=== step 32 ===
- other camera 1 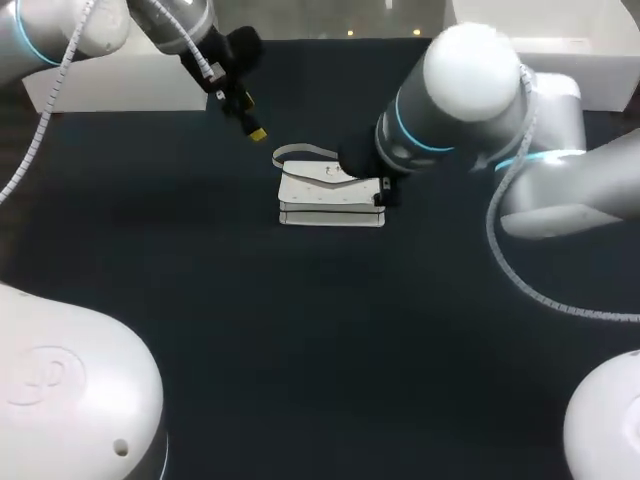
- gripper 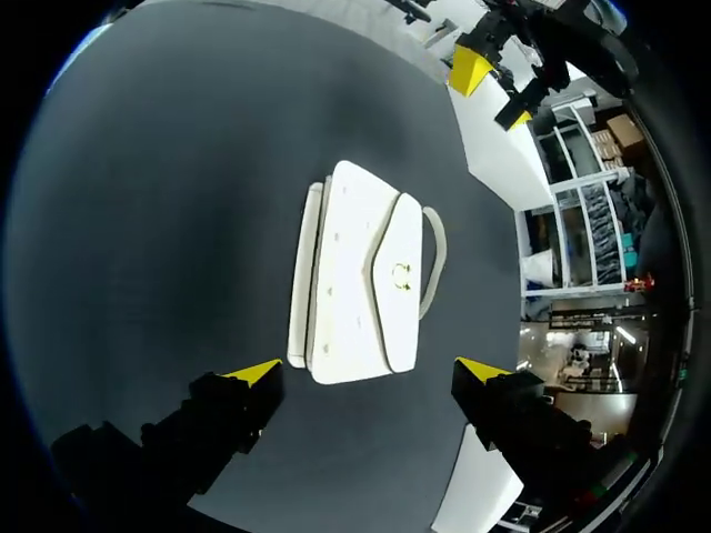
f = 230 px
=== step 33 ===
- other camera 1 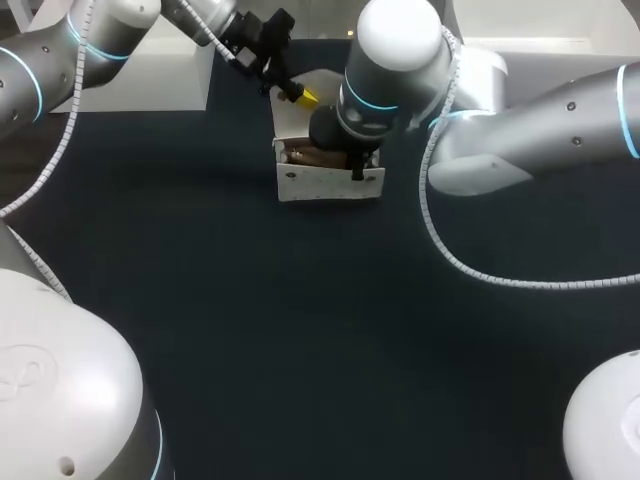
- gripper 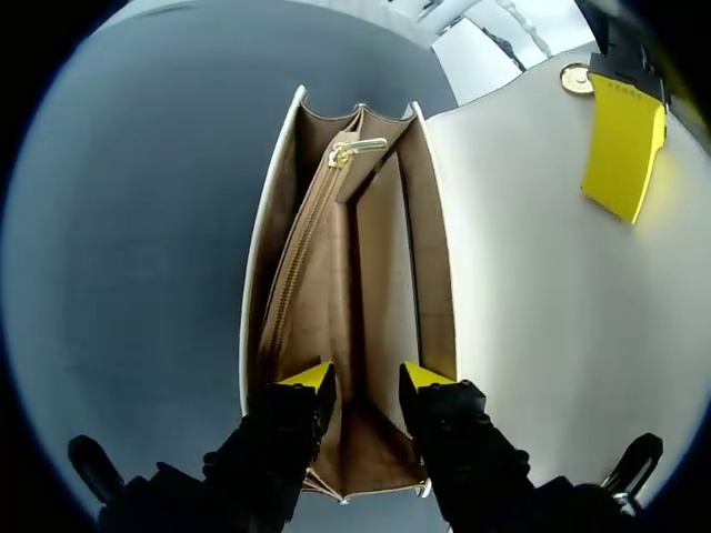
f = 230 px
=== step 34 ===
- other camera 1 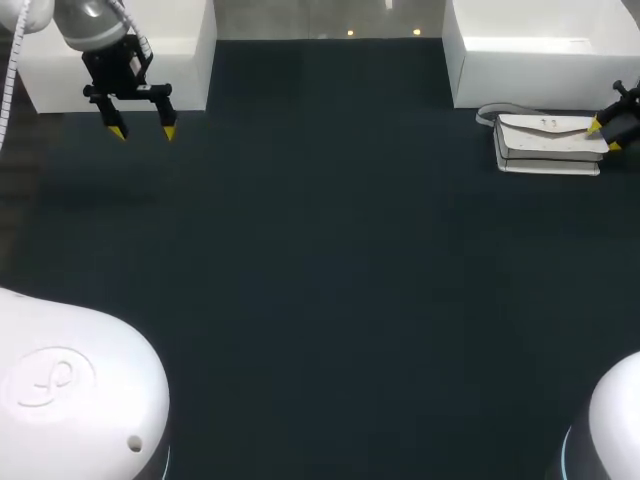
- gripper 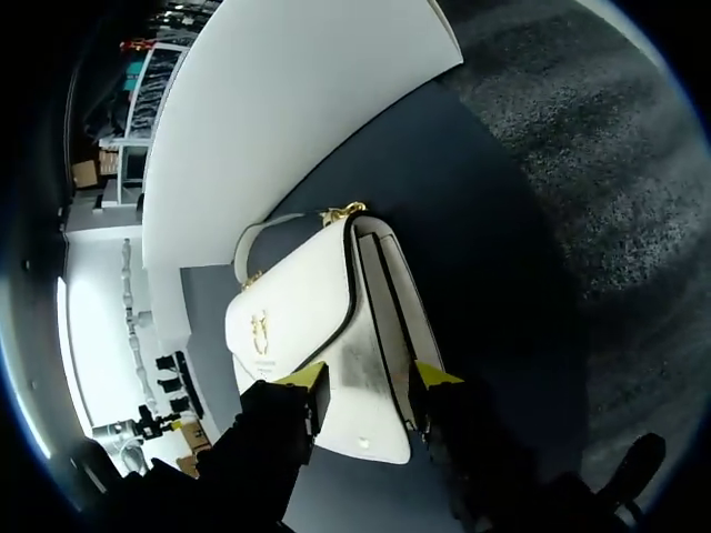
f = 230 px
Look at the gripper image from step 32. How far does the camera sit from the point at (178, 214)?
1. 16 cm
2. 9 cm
1
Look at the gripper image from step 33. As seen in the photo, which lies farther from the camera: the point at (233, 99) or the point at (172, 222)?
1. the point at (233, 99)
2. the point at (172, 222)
1
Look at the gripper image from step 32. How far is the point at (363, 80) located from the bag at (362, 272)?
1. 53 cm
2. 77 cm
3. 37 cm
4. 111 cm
3
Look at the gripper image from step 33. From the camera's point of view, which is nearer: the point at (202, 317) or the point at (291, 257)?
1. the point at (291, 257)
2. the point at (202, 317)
1
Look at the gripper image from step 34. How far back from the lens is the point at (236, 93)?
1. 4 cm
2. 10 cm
2
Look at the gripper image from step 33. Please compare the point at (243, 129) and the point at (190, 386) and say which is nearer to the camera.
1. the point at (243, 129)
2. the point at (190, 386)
2
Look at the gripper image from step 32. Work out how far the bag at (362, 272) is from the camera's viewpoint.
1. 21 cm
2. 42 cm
1
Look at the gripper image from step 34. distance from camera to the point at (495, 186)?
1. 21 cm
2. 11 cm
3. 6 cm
2
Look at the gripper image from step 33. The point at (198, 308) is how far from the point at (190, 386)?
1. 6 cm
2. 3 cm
1
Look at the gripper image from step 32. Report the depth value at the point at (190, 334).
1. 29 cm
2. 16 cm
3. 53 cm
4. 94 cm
2
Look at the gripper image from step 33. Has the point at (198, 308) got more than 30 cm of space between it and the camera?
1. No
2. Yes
1
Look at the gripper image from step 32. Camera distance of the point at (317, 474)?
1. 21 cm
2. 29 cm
1
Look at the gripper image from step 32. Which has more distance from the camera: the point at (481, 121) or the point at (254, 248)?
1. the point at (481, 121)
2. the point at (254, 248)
1
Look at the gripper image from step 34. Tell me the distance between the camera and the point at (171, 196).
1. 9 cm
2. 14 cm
2
